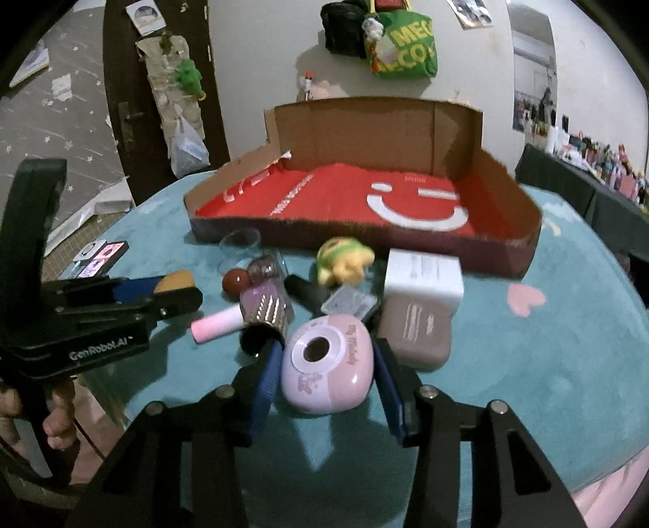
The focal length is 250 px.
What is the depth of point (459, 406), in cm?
6.8
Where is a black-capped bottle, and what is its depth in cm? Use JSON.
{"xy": [308, 291], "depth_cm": 18.2}
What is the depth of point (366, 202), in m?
0.305
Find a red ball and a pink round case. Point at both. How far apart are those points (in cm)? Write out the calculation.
Red ball: pixel (236, 281), depth: about 18.8 cm
Pink round case: pixel (327, 372), depth: about 9.9 cm
Difference across the image: about 8.0 cm
Depth difference = 18.8 - 9.9 = 8.9 cm
Distance = sqrt(difference across the image^2 + depth difference^2) = sqrt(8.0^2 + 8.9^2) = 12.0 cm
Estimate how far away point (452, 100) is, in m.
0.889
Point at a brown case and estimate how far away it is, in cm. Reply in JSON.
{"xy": [416, 333], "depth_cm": 13.8}
